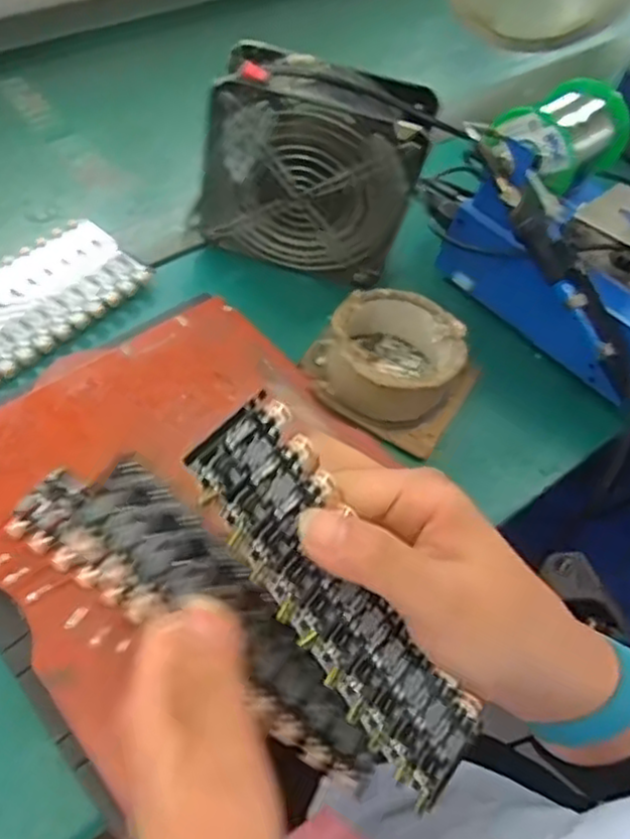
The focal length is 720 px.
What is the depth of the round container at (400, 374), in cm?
50.2
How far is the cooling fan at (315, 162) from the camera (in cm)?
52.8
